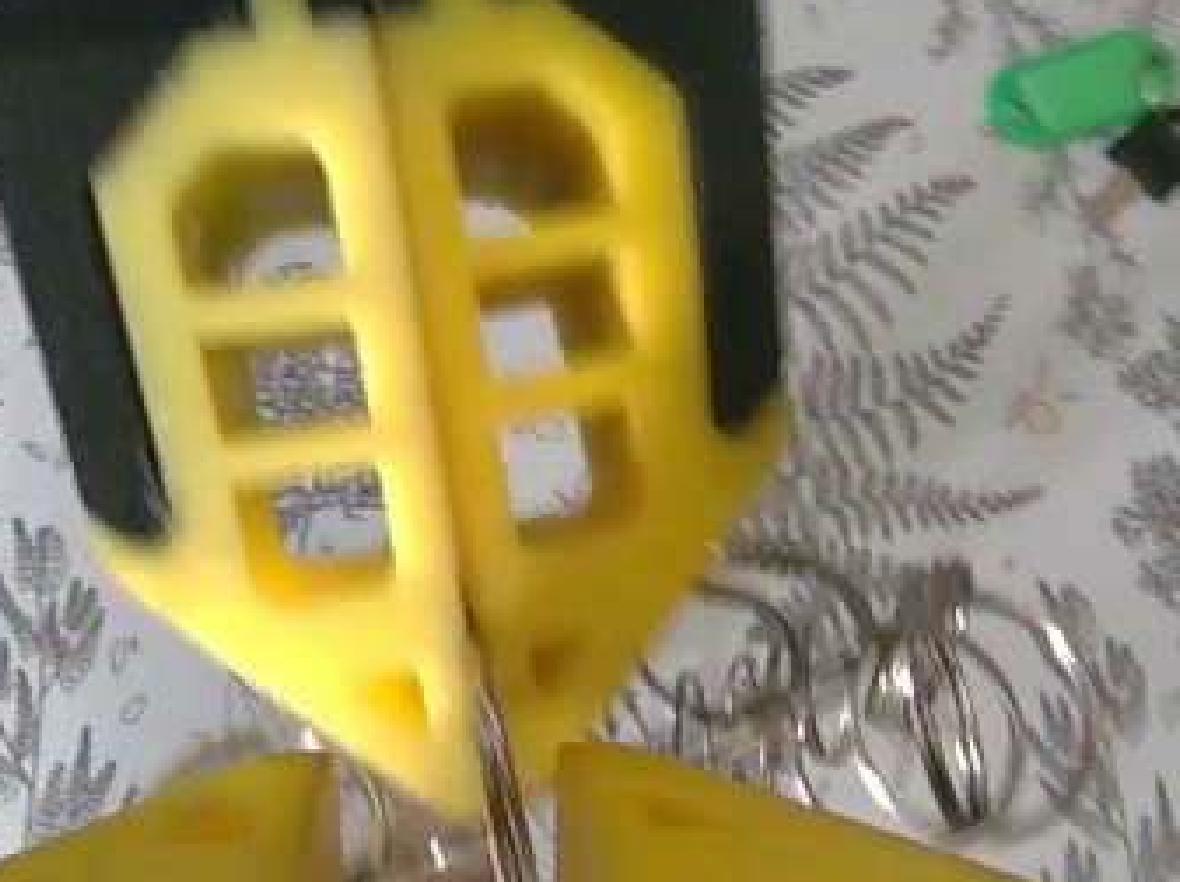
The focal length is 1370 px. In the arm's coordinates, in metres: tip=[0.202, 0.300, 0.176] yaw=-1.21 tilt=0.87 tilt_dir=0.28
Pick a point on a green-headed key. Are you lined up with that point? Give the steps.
Green-headed key: at (1083, 96)
Going straight down, the gripper lands at: (440, 820)
Offset right in the image ≈ 0.167 m
Offset up in the image ≈ 0.165 m
Image right, in the arm's axes = (cos(yaw), sin(yaw)) = (cos(-1.21), sin(-1.21)) = (0.353, -0.936)
Image up, in the arm's axes = (-sin(yaw), cos(yaw)) = (0.936, 0.353)
Move = offset right × image right + offset up × image up = 0.167 × (0.353, -0.936) + 0.165 × (0.936, 0.353) = (0.213, -0.098) m
Target = tip + move = (0.202, 0.300) + (0.213, -0.098) = (0.415, 0.202) m
Length of the move = √(0.213² + (-0.098)²) = 0.234 m
Lined up (within 0.02 m)? 0.234 ≥ 0.02, so no
